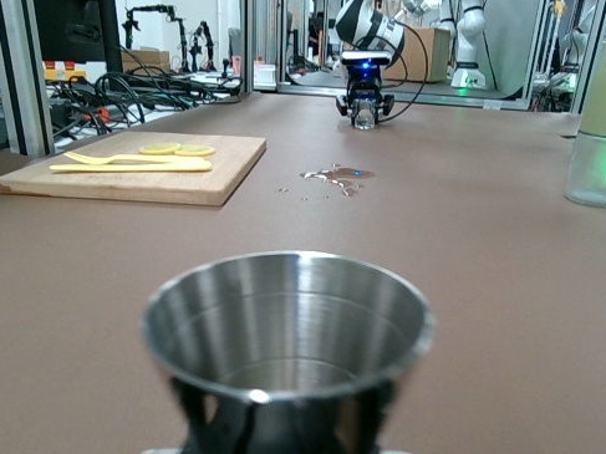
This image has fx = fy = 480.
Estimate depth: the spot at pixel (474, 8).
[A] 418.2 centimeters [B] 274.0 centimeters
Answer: B
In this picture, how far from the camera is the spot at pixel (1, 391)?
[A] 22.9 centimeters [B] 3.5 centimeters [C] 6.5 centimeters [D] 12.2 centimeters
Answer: A
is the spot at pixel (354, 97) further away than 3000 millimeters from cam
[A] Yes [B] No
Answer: B
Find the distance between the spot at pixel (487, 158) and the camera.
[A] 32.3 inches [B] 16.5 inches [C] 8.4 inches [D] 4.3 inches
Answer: A
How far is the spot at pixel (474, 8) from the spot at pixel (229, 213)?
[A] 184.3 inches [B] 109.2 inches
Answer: B
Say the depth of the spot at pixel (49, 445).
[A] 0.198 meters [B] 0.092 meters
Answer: A
